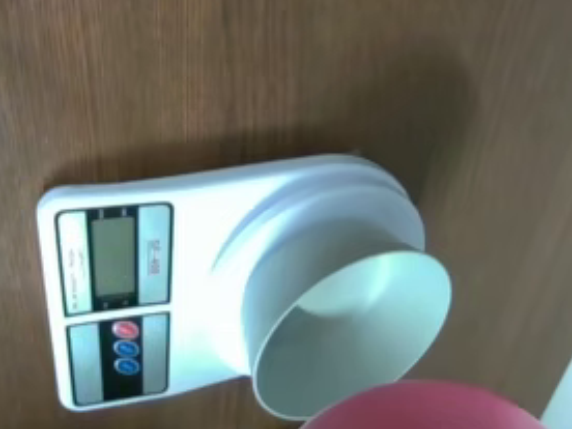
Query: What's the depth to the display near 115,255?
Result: around 0.335 metres
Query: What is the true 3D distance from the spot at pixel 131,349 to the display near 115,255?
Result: around 0.070 metres
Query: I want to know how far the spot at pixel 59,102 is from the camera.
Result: around 0.296 metres
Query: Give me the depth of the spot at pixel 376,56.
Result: around 0.362 metres
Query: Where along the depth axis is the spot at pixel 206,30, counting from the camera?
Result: around 0.309 metres
